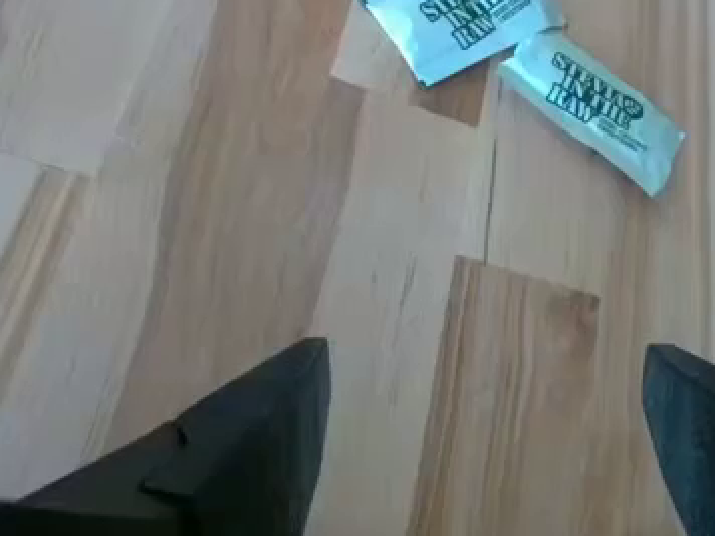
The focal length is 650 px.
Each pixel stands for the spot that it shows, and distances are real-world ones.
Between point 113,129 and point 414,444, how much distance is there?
0.105 m

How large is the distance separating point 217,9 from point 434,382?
11.5 cm

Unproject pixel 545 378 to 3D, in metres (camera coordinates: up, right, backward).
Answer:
(-0.029, 0.050, -0.169)

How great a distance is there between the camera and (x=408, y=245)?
0.564 ft

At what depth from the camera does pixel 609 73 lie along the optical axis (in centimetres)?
20.1

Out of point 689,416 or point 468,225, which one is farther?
point 468,225

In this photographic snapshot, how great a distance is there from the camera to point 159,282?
0.513 feet

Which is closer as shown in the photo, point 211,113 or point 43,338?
point 43,338

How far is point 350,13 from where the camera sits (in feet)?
0.621

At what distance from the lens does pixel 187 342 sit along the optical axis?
15.4 cm

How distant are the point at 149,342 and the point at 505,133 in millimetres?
112

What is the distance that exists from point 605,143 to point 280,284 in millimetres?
107

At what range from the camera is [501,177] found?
18.4cm

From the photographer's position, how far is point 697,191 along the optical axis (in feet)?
0.652

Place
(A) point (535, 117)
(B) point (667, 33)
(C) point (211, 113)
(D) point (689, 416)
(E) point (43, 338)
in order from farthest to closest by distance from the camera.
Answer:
(B) point (667, 33)
(A) point (535, 117)
(C) point (211, 113)
(E) point (43, 338)
(D) point (689, 416)

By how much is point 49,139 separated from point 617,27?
0.574 ft

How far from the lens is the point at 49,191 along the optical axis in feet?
0.516

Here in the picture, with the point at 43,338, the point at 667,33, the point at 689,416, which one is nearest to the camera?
the point at 689,416

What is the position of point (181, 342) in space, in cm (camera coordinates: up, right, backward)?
(-1.7, -3.9, -15.3)

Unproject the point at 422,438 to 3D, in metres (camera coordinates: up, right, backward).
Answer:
(-0.042, 0.016, -0.158)

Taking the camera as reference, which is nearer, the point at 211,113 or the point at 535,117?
the point at 211,113

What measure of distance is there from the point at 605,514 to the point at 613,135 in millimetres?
110

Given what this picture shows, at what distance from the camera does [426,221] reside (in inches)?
6.89
